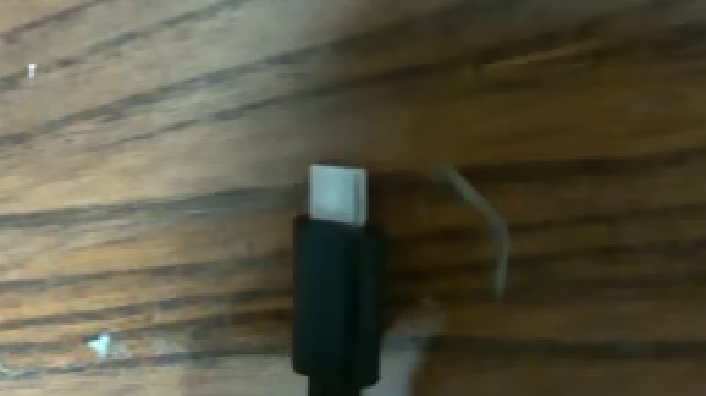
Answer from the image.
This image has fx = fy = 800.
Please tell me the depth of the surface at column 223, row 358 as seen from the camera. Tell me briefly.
112 mm, roughly.

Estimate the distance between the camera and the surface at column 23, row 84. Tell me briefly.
It's roughly 109 mm from the lens.

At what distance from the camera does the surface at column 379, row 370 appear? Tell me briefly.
Looks like 106 mm.

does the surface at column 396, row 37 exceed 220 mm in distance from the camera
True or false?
false

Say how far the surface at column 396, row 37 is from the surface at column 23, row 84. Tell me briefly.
Somewhere around 54 mm.

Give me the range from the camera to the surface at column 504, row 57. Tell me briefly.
I'd estimate 93 mm.

